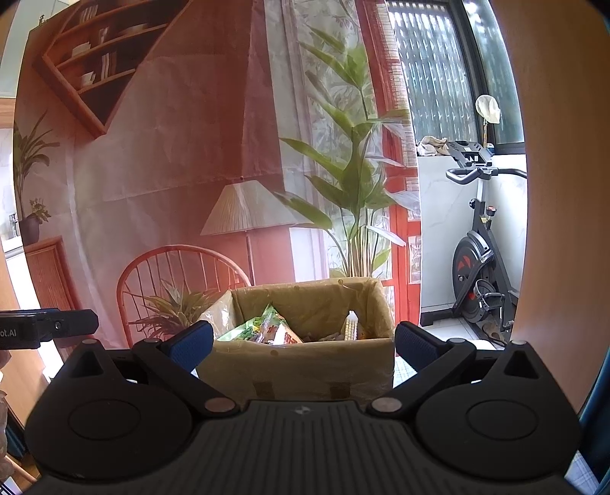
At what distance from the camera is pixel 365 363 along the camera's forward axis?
13.54 inches

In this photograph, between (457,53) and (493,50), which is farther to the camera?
(457,53)

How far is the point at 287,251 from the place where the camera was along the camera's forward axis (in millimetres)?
731

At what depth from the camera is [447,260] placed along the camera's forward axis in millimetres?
1654

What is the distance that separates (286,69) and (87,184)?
0.605m

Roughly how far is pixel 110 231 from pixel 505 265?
1.756m

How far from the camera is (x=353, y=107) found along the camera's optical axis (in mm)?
673

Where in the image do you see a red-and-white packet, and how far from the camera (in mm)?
[284,335], 429 mm

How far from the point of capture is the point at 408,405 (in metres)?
0.056

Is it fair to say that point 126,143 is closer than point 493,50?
Yes

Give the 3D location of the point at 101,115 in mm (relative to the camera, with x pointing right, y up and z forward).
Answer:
(-527, 363, 548)

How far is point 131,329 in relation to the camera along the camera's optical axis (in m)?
0.696

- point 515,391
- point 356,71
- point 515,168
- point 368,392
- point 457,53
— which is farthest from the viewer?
point 457,53

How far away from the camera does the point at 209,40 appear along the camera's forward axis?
1.826ft

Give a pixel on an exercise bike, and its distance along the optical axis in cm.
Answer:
(480, 267), 117.7 cm

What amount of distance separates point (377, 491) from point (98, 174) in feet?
2.665

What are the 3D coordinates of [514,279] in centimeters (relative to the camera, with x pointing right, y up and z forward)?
(114.5, -14.4, 122.3)

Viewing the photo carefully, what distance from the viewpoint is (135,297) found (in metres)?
0.678

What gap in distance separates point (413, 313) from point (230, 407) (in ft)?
2.894
